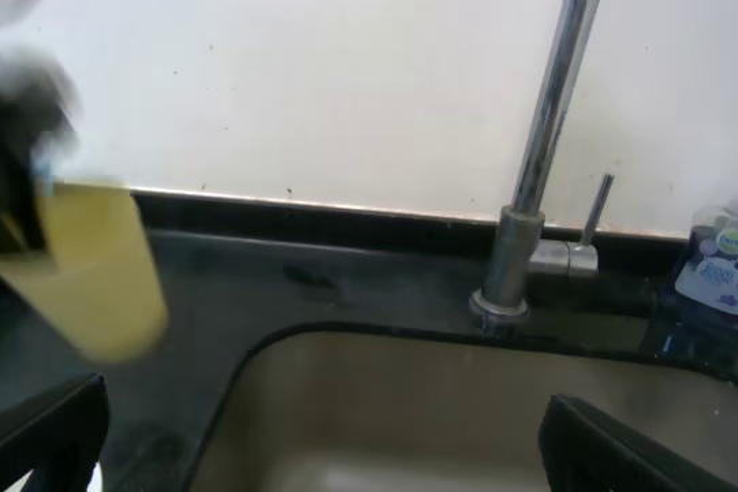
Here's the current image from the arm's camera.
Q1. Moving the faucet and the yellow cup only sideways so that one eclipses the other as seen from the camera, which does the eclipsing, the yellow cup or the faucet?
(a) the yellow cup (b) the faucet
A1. (a) the yellow cup

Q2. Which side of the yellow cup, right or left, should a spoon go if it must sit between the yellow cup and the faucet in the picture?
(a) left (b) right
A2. (b) right

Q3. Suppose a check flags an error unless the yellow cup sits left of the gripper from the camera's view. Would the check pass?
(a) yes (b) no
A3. (a) yes

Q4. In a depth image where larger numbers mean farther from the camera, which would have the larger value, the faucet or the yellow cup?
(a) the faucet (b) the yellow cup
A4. (a) the faucet

